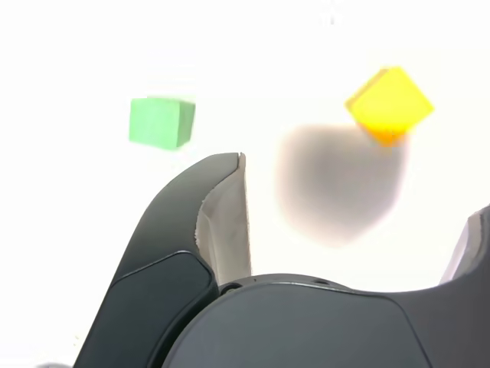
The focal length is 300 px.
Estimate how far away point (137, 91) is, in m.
0.252
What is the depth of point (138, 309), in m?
0.063
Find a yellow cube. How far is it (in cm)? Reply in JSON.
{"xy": [390, 102], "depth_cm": 21.1}
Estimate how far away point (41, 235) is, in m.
0.325
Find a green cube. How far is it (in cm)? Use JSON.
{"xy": [160, 121], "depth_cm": 22.3}
